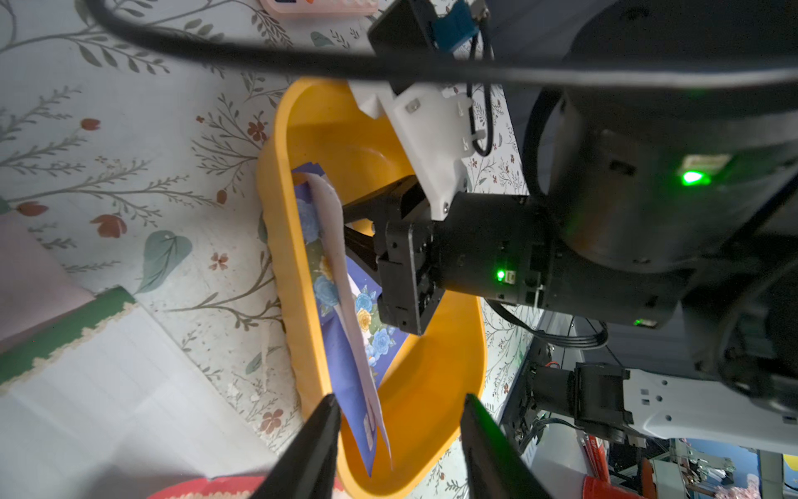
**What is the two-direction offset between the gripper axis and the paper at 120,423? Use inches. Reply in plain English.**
Move 5.1 inches to the left and 1.5 inches down.

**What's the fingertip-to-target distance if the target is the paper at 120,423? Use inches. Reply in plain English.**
5.3 inches away.

